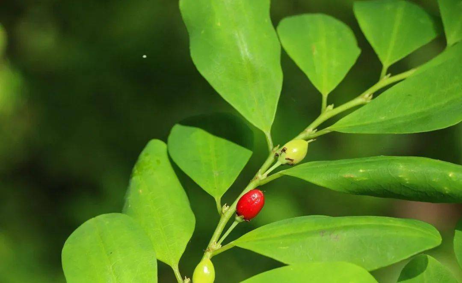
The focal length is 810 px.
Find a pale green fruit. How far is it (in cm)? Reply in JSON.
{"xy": [293, 152], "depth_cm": 22.2}
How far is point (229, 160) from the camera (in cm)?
22.9
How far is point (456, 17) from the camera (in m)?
0.245
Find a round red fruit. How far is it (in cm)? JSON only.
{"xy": [250, 204], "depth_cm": 21.3}
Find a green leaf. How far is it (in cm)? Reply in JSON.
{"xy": [342, 240], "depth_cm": 18.9}
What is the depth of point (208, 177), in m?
0.227
